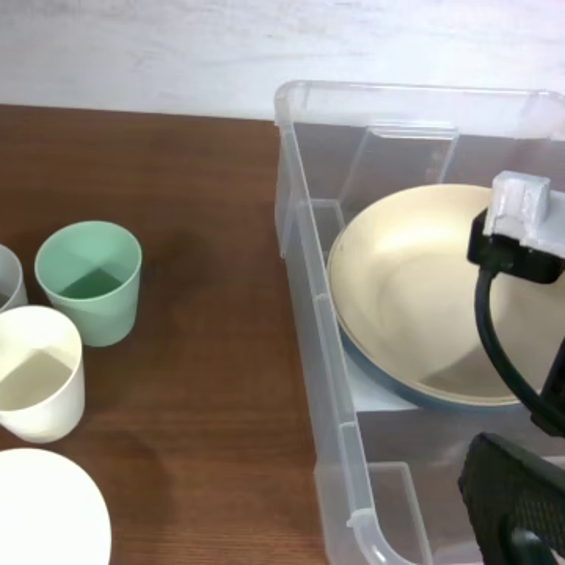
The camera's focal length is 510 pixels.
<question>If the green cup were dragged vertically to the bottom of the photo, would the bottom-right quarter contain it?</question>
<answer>No.</answer>
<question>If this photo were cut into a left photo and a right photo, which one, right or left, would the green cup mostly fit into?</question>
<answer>Left.</answer>
